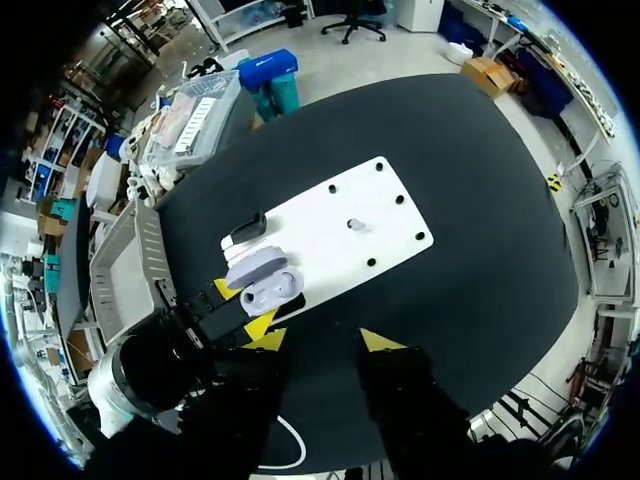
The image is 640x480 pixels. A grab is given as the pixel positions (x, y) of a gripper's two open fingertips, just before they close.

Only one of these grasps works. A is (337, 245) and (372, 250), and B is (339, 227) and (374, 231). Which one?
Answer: B

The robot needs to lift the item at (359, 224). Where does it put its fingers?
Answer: [[355, 240], [359, 216]]

